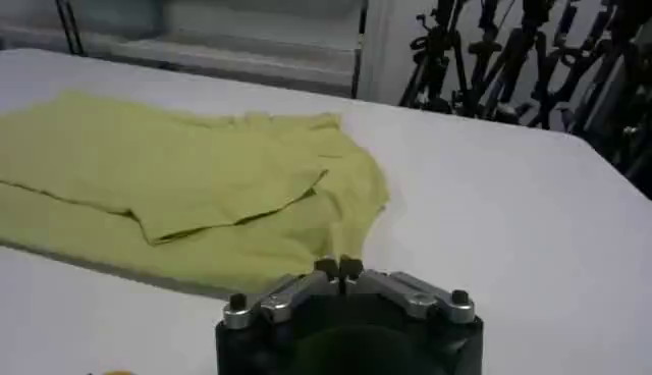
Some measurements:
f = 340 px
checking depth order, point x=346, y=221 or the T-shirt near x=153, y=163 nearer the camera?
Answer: point x=346, y=221
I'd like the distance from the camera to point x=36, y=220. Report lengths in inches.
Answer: about 10.9 in
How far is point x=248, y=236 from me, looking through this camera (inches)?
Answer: about 10.9 in
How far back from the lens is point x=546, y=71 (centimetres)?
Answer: about 113.1 cm
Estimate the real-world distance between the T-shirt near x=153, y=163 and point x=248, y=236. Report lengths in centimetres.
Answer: about 17.0 cm
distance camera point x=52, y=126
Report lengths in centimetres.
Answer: about 42.4 cm
